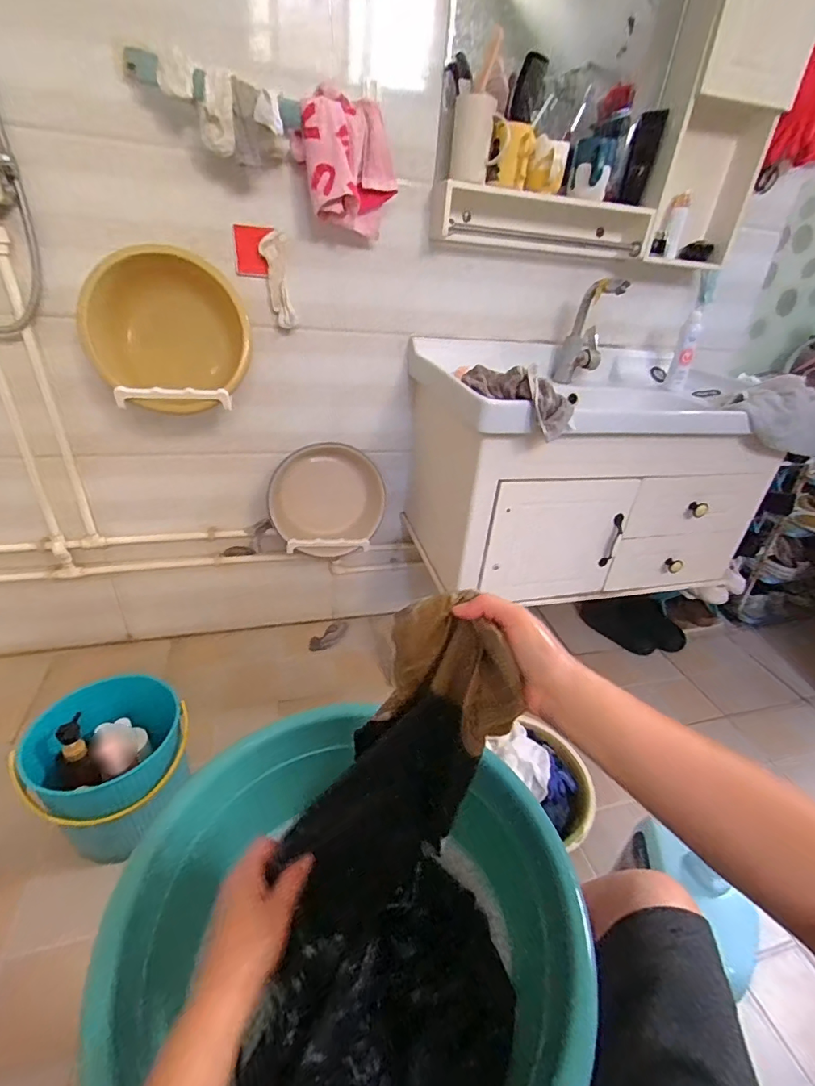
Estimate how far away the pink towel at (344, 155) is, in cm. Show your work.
Endpoints: (326, 86), (360, 238)
Physical size ≈ 29.9 cm
Apparent size = √((360 − 326)² + (238 − 86)²) = 156 px
Focal length ≈ 470 px
Distance = focal length × physical size / apparent size = 470 × 29.9 / 156 = 90.1 cm
